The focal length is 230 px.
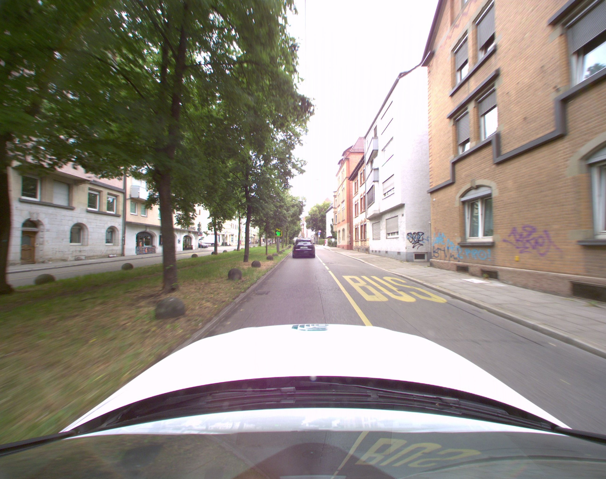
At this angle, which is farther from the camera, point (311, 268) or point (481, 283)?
point (311, 268)

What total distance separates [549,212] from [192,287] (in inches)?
392

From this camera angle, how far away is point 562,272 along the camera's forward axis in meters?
5.79

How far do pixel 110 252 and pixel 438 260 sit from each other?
27.1 meters

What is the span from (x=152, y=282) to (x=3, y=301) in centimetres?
291

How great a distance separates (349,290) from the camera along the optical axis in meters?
6.79

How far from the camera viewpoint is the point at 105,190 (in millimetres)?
20854

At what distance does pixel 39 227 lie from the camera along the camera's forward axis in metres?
16.0

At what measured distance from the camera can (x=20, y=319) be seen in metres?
3.86

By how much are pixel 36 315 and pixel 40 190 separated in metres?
22.7

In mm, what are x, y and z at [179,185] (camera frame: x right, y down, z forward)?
(-4215, -1722, 7478)

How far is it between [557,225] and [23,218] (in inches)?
1047

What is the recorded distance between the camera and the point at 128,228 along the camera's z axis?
931 inches

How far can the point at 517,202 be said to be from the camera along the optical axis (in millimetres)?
6989

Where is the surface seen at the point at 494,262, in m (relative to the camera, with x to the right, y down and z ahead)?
(6.52, 0.84, 7.89)

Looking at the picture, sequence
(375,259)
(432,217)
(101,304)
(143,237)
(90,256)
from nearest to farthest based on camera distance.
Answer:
(101,304)
(432,217)
(375,259)
(90,256)
(143,237)

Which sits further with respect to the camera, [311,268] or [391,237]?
[391,237]

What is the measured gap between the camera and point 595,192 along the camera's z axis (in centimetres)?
541

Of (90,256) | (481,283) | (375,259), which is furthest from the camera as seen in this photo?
(90,256)

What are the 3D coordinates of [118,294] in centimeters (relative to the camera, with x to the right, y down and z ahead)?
(-461, 135, 553)

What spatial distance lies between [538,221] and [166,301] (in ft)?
32.1

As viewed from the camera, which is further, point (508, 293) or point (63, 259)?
point (63, 259)

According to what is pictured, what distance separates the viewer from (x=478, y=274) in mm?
8527
